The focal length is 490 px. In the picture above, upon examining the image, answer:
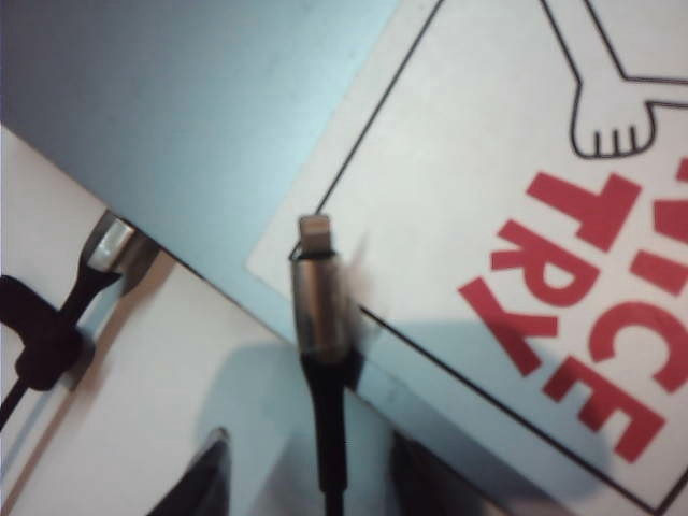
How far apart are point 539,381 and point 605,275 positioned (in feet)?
0.067

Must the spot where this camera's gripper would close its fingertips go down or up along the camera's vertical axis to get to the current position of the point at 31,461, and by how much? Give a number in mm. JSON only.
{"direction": "down", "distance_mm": 23}

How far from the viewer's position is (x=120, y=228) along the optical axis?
0.130 meters

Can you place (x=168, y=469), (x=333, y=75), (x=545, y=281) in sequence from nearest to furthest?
1. (x=545, y=281)
2. (x=333, y=75)
3. (x=168, y=469)

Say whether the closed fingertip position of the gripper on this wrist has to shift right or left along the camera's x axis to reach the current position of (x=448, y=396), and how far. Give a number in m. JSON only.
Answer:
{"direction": "right", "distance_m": 0.026}

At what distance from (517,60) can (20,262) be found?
162 millimetres

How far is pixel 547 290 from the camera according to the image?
0.083m

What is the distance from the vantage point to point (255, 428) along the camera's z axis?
121 millimetres

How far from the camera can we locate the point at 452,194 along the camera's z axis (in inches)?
3.62

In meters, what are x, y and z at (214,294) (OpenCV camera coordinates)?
(-0.038, 0.009, 0.133)

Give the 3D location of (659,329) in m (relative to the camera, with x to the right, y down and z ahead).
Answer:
(0.048, 0.011, 0.076)

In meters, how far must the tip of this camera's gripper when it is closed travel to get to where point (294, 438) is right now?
0.023

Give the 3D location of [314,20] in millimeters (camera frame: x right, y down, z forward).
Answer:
(-9, -54, 110)

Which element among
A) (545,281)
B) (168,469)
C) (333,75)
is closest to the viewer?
(545,281)

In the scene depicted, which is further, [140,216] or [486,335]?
[140,216]

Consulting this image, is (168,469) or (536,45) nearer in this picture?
(536,45)

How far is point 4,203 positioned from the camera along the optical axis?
0.171m

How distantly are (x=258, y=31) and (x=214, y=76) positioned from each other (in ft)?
0.049

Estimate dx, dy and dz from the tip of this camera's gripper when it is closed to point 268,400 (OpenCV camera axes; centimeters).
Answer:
(-1.2, -0.3, 2.6)

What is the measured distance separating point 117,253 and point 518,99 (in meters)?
0.105

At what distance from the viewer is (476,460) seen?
0.271ft

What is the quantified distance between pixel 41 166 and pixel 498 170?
0.154 meters

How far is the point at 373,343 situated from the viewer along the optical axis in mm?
92

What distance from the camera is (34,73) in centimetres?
14.4

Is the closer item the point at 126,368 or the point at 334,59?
the point at 334,59

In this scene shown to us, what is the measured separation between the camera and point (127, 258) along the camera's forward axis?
132mm
